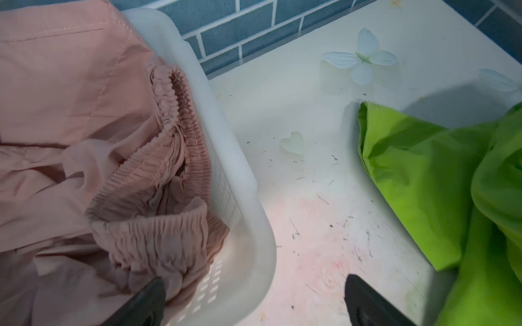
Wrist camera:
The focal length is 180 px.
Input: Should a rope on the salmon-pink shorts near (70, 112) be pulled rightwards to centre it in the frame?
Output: Yes
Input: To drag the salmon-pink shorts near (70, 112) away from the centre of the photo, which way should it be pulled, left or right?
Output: Left
